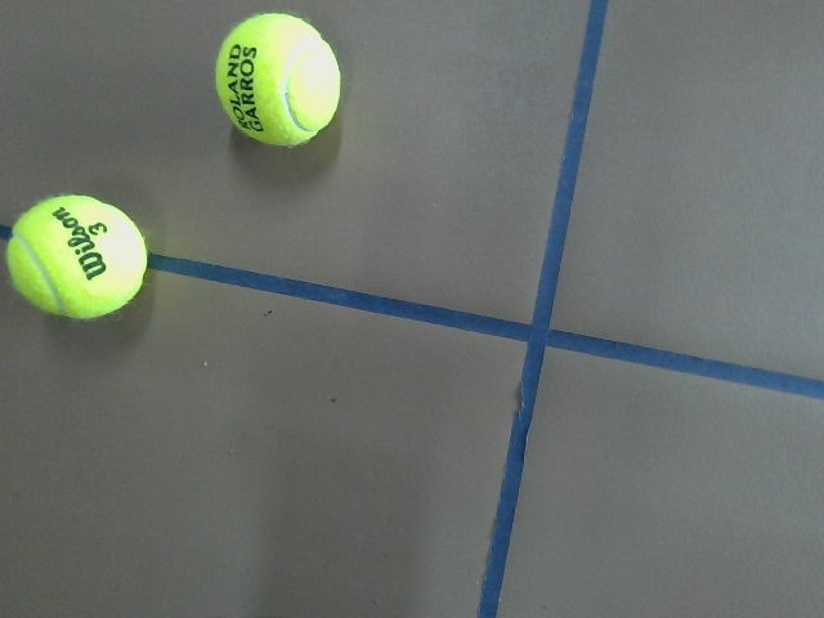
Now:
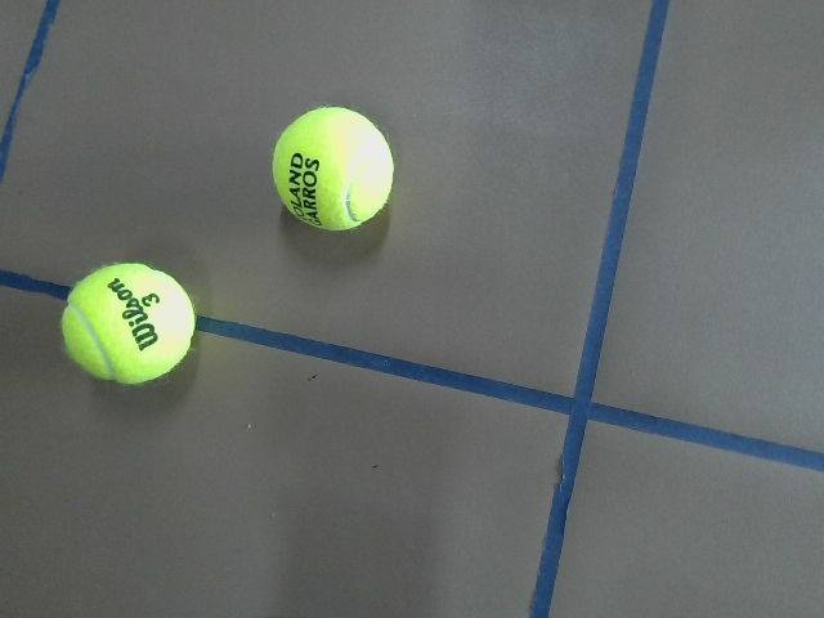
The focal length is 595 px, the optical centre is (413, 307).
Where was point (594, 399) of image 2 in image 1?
[552, 326]
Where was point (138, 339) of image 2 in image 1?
[85, 268]
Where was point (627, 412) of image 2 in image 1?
[585, 337]
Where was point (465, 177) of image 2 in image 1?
[419, 104]
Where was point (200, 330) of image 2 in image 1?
[154, 268]
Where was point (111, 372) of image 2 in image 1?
[59, 304]
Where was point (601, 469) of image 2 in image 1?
[560, 394]
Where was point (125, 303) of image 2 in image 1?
[71, 231]
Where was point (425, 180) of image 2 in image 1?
[379, 110]
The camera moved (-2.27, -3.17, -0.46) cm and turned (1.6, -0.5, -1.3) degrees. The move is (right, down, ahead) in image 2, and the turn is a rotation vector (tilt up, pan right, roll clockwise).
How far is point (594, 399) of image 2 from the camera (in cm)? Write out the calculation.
Same point in image 1: (552, 326)
Lens distortion: small
With the camera's turn undone = (552, 326) rotated by (-1.6, 0.5, 1.3) degrees = (557, 346)
Shift in y = 346 - 399 = -53 px
Pixels from centre = 346 - 307 = 39 px
Depth = (focal length * move down - pixels from centre * move ahead) / shift = (595 * (-3.17) - 39 * (-0.46)) / (-53) = (-1886.15 - (-17.94)) / (-53) = -1868.21 / (-53) = 35.2 cm
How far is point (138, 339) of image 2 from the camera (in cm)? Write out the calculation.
Same point in image 1: (85, 268)
Lens distortion: small
With the camera's turn undone = (85, 268) rotated by (-1.6, 0.5, 1.3) degrees = (93, 277)
Shift in y = 277 - 339 = -62 px
Pixels from centre = 277 - 307 = -30 px
Depth = (focal length * move down - pixels from centre * move ahead) / shift = (595 * (-3.17) - (-30) * (-0.46)) / (-62) = (-1886.15 - 13.8) / (-62) = -1899.95 / (-62) = 30.6 cm
